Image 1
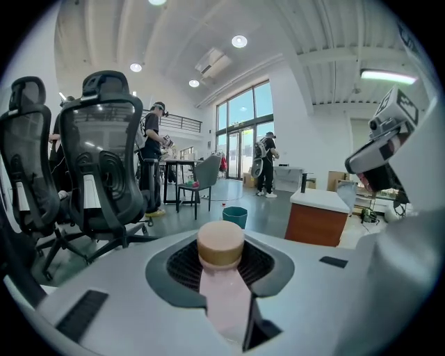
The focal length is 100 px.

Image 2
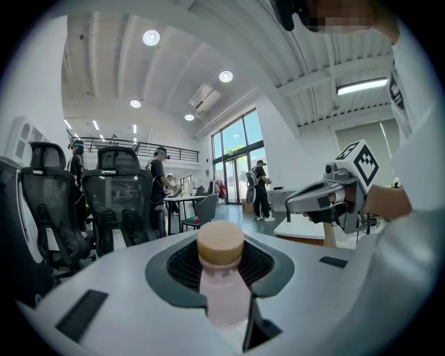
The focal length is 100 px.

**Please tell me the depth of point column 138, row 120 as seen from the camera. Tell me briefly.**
That's 4.28m.

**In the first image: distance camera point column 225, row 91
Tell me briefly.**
I'd estimate 4.45m.

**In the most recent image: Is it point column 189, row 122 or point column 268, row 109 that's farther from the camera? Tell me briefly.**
Point column 189, row 122 is the farther one.

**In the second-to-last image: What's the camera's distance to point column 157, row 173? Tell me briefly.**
It's 1.24m away.

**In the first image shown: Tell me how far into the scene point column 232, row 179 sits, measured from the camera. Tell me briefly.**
Approximately 4.97m.

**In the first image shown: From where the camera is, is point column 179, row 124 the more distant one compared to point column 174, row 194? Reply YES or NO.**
YES

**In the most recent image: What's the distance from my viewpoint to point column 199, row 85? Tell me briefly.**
Close to 3.79m.

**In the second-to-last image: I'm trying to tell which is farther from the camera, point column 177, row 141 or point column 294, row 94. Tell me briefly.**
Point column 177, row 141, I'd say.

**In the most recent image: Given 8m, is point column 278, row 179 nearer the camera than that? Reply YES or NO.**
YES

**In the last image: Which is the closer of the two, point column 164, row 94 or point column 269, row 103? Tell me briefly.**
I'd say point column 269, row 103.

